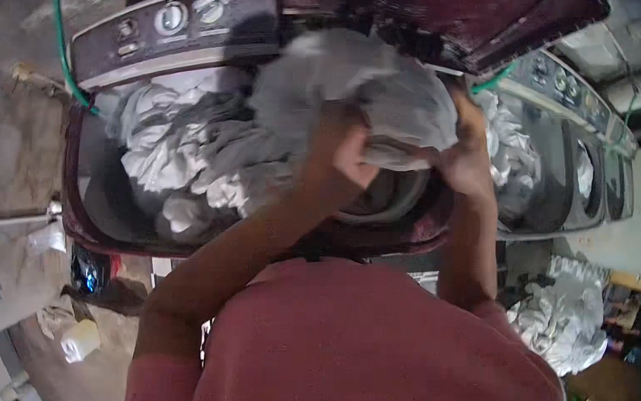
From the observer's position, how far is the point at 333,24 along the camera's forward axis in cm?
34.1

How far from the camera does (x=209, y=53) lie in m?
0.39

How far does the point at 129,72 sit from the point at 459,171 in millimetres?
583

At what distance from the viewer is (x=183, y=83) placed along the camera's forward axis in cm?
53.2

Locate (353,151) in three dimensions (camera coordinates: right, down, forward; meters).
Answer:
(0.033, -0.050, 0.256)

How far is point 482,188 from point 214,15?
18.51 inches

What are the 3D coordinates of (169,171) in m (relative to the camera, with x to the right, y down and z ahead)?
(-0.324, -0.064, 0.482)

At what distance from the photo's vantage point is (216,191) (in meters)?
0.49

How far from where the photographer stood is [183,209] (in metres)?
0.47

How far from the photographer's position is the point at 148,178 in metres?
0.49

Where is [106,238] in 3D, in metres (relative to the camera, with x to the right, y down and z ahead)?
(-0.476, 0.086, 0.423)

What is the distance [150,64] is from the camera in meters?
0.37

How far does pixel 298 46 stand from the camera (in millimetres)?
251

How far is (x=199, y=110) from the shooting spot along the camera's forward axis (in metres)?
0.55
